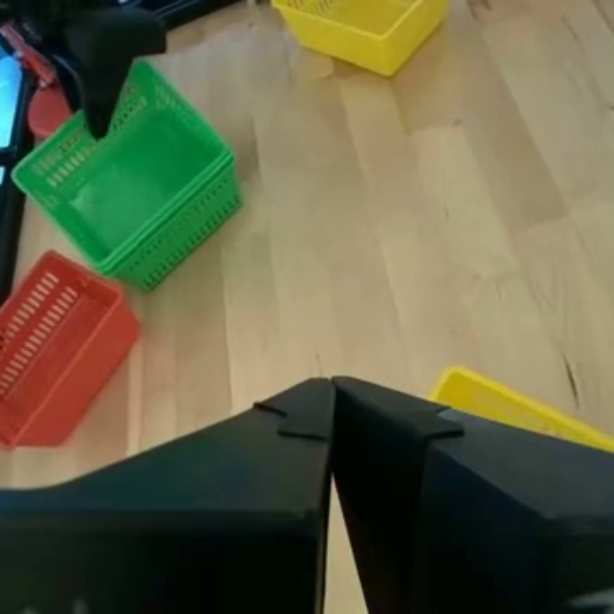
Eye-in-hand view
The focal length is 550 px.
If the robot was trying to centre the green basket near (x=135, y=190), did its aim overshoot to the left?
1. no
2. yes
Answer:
1.
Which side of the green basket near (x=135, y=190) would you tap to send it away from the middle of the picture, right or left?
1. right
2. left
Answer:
1.
